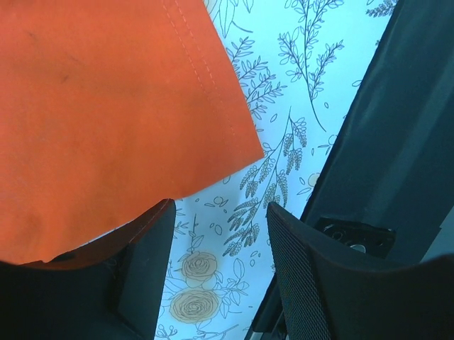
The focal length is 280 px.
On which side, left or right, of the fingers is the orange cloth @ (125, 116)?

For the orange cloth, it's left.

